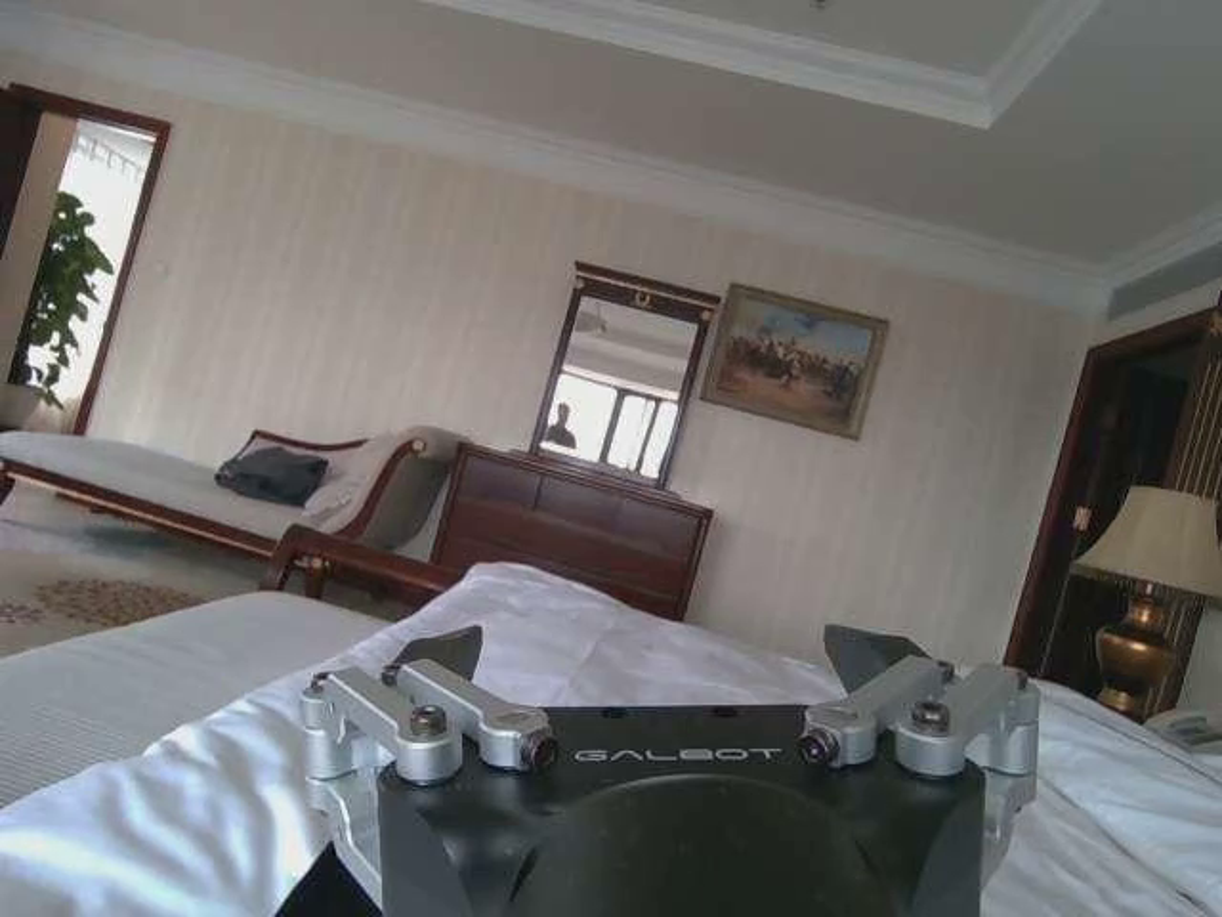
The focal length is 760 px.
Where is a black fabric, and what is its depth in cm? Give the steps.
Position in the image: (277, 476)
Edges: (223, 464), (318, 483)
Size in pixels = √((318 − 223)² + (483 − 464)²) = 97 px
Real size ≈ 43.9 cm
Depth = focal length × real size ÷ size in pixels = 760 × 43.9 ÷ 97 = 344.0 cm
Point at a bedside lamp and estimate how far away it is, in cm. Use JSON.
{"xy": [1159, 545], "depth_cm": 225.9}
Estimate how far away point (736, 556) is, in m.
3.723
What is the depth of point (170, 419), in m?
3.938
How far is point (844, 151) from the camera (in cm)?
319.1
